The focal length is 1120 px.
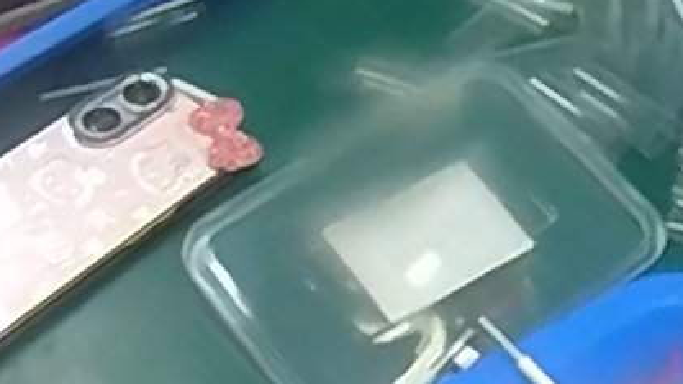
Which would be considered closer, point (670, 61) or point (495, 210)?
point (495, 210)

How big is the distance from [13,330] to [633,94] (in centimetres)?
28.9

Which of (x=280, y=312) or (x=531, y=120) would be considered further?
(x=531, y=120)

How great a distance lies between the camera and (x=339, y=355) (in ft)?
1.413

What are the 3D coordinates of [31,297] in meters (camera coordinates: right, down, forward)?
(-0.120, 0.041, 0.426)

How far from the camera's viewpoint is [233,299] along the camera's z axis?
0.436 m

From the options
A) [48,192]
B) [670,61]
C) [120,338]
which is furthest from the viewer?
[670,61]

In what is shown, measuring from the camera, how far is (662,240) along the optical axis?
1.519 ft

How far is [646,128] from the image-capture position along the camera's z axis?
50.2cm

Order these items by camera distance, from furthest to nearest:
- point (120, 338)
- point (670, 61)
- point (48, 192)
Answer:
point (670, 61) > point (48, 192) > point (120, 338)

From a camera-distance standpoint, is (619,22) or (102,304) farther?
(619,22)

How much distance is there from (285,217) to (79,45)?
0.145 m

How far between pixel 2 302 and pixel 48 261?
0.025m

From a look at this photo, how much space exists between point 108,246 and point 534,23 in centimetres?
24.1

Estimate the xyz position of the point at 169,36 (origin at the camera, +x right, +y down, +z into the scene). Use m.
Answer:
(-0.085, -0.076, 0.550)

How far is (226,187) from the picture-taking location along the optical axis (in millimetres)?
468

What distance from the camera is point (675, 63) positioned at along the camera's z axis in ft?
1.719

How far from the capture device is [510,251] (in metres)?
0.452

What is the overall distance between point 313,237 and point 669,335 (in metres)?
0.138

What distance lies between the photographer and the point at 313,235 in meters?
0.448

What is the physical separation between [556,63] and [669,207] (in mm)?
90

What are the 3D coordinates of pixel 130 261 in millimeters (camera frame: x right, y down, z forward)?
(-84, 28, 443)

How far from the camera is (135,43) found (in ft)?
1.774
